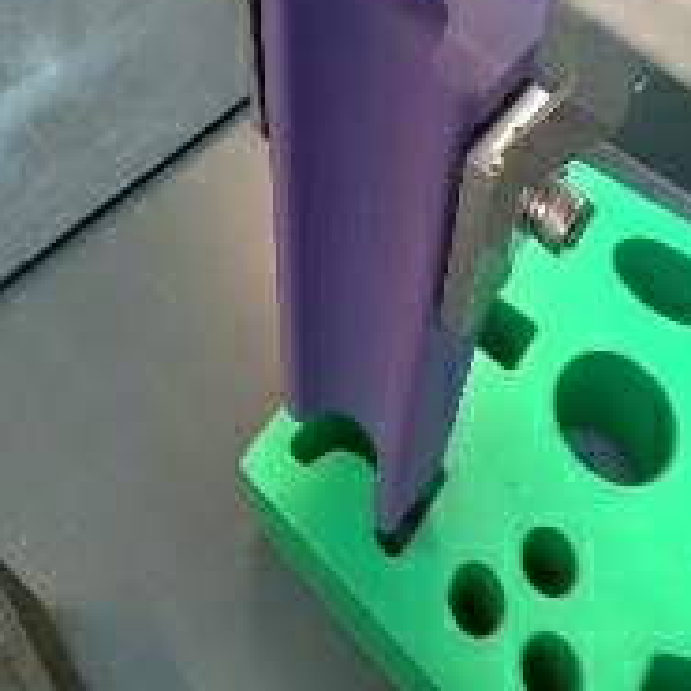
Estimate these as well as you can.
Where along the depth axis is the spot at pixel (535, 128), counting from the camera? Around 10.3 centimeters
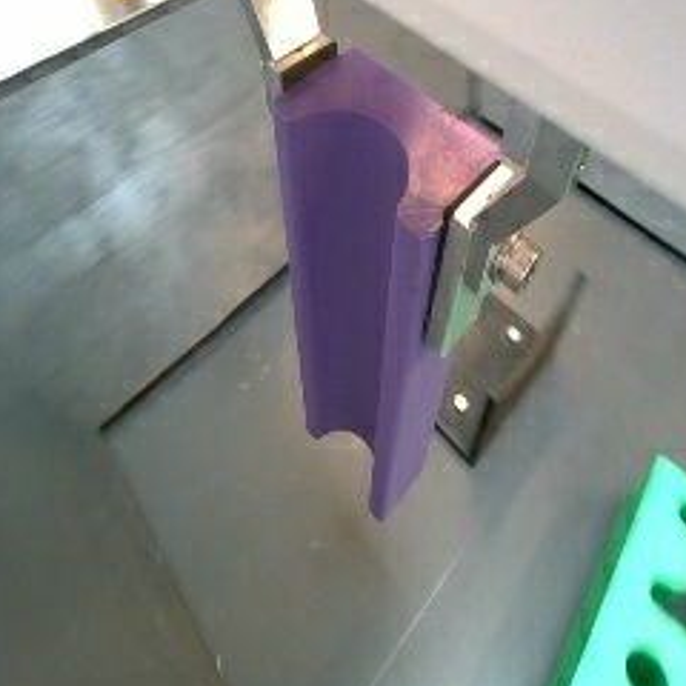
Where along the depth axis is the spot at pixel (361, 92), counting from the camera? Around 14.1 centimeters
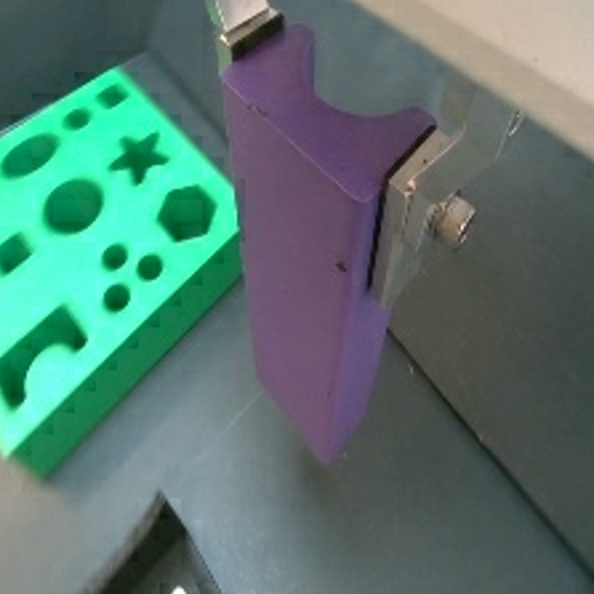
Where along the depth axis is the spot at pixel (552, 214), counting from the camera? Around 30.0 centimeters
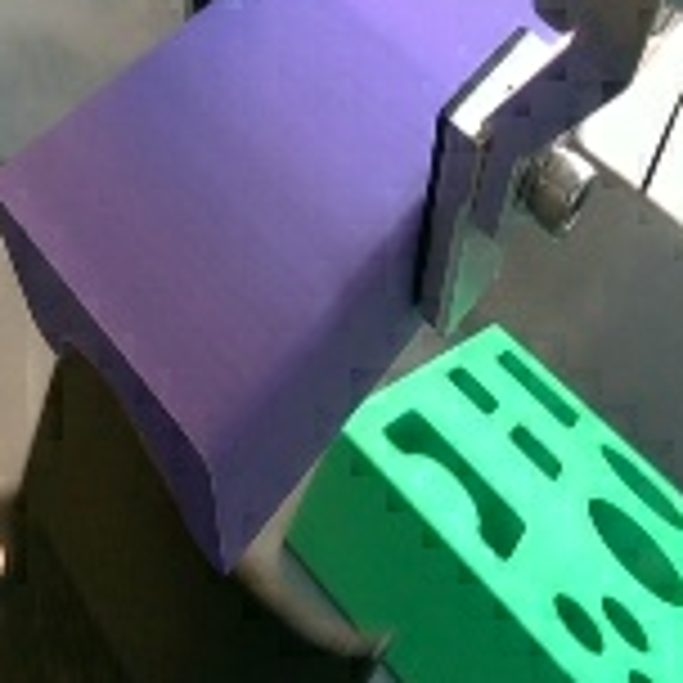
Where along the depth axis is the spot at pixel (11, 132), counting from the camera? Around 36.9 centimeters
